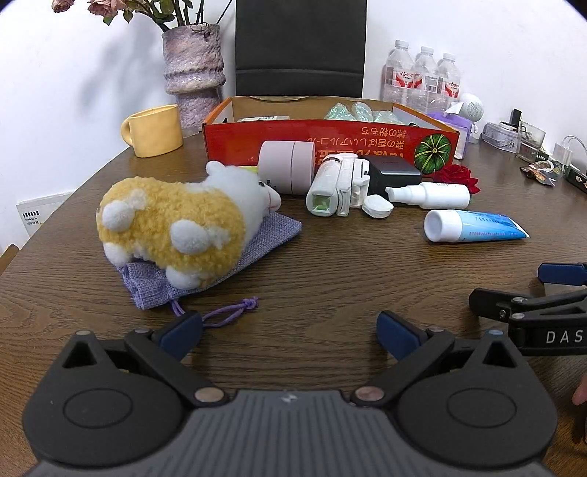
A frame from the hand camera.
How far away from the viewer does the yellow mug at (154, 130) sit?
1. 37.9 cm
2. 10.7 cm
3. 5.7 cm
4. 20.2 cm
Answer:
1.
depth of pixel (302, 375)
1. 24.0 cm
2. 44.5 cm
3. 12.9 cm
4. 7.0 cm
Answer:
3.
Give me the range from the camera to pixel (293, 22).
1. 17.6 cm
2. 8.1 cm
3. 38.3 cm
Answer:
3.
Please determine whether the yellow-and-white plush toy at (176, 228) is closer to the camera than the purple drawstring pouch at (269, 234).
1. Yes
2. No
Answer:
1.
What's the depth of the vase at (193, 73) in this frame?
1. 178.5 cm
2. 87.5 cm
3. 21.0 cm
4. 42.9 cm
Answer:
4.
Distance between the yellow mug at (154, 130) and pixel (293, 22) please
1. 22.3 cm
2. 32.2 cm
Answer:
2.
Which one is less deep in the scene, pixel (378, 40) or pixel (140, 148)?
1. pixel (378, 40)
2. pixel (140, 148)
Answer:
2.
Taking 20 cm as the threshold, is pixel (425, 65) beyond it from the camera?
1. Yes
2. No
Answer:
1.
